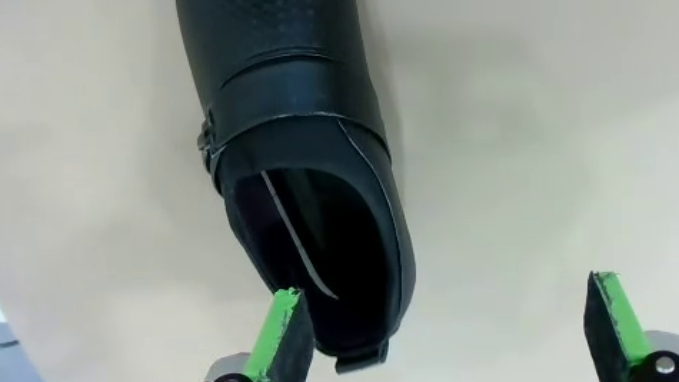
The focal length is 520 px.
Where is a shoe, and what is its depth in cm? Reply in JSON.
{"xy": [292, 142], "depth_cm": 17.6}
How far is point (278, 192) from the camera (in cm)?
20.8
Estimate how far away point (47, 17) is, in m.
0.249
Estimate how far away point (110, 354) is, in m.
0.341
